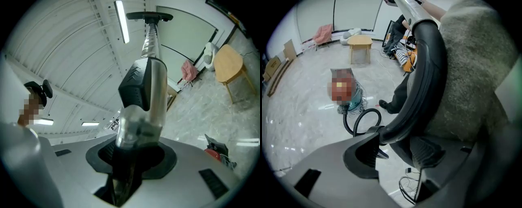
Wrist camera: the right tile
Input: Given 2000 millimetres, is pixel (x=354, y=75) nearer the camera than that? Reply YES or NO.
Output: YES
Input: What's the straight distance from pixel (x=382, y=105) over to pixel (x=362, y=67) (mm)? Say it as you would aloud.
Output: Nine hundred fifty-seven millimetres
Input: Compute the norm of the vector from pixel (x=354, y=75) to pixel (x=400, y=71). (in mm) Say it as you would aloud.
Output: One thousand eighteen millimetres
Input: In this image, which is closer: pixel (x=362, y=67) or pixel (x=352, y=123)?
Output: Pixel (x=352, y=123)
Input: Between pixel (x=382, y=105) and pixel (x=400, y=71), which is nearer the lens?
Output: Pixel (x=382, y=105)
Input: Now determine: pixel (x=373, y=103) or pixel (x=358, y=68), which is farther from the camera?
Output: Pixel (x=358, y=68)
